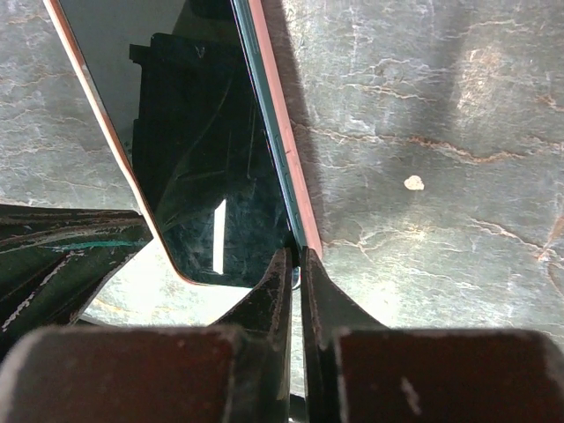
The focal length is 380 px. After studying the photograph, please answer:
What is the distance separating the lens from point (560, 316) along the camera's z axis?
14.8 centimetres

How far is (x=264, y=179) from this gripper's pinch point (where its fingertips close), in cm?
3.3

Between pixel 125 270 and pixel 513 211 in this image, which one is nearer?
pixel 513 211

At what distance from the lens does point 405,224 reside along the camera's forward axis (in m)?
0.150

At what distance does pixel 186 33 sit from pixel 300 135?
0.054 metres

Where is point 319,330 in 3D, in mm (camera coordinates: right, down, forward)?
(7, 23, 72)

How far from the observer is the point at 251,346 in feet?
0.132

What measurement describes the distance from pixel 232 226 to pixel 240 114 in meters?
0.048

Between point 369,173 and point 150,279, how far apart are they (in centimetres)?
13.8

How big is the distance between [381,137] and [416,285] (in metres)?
0.068

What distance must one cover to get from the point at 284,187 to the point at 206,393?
0.119 meters

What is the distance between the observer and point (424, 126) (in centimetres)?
13.0

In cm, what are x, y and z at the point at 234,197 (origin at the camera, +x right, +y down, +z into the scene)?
(-1.9, -0.6, 15.7)

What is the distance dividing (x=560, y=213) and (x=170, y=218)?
154 mm

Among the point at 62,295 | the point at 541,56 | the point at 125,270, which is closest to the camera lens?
the point at 541,56

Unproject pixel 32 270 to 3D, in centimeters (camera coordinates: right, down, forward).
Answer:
(-9.1, 2.2, 14.2)

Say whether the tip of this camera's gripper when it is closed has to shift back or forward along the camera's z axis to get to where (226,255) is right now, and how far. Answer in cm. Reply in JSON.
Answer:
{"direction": "forward", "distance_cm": 2.2}

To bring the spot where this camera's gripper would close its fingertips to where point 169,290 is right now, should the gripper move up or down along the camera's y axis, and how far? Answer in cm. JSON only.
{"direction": "down", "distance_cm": 2.6}

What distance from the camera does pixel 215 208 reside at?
16.2cm

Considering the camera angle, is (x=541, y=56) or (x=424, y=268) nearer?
(x=541, y=56)

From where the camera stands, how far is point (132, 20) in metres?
0.136

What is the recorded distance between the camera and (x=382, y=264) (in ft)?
0.533

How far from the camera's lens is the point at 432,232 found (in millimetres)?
148

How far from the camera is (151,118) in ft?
0.495

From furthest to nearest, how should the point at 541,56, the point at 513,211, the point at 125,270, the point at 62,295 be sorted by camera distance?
1. the point at 125,270
2. the point at 62,295
3. the point at 513,211
4. the point at 541,56

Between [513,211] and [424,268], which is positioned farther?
[424,268]

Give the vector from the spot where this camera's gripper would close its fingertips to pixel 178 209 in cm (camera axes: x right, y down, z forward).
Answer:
(-5.0, -1.9, 1.7)
